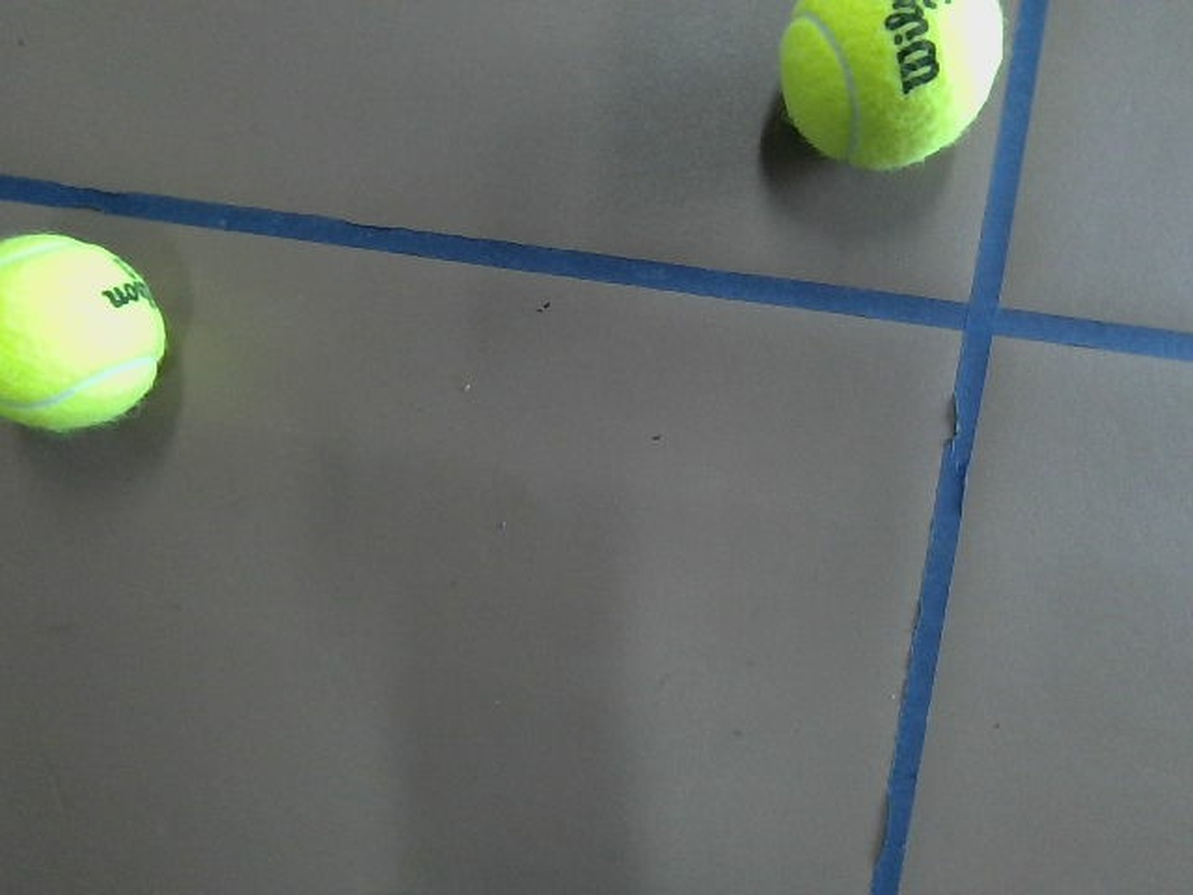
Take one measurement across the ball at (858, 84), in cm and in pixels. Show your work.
Physical span ~ 6.3 cm
Opposite edges: (781, 84), (990, 84)
Span in the image = 990 - 781 = 209 px
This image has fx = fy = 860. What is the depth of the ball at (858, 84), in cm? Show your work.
Depth = focal length * physical span / span in the image = 860 * 6.3 / 209 = 25.9 cm
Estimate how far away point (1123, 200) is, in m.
0.309
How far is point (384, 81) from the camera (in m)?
0.328
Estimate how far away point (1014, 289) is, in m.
0.313
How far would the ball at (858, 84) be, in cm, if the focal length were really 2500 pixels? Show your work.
Depth = focal length * physical span / span in the image = 2500 * 6.3 / 209 = 75.4 cm
